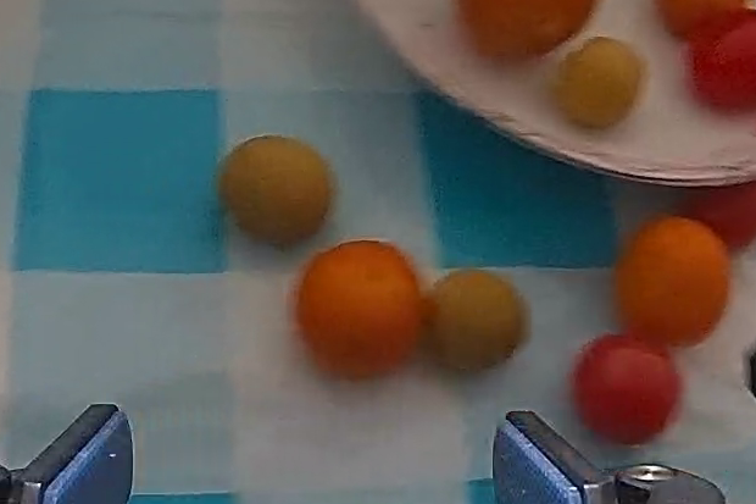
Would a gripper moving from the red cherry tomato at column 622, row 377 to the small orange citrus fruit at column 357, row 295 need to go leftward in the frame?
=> Yes.
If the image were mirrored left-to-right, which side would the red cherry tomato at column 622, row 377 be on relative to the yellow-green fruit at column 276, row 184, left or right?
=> Left.
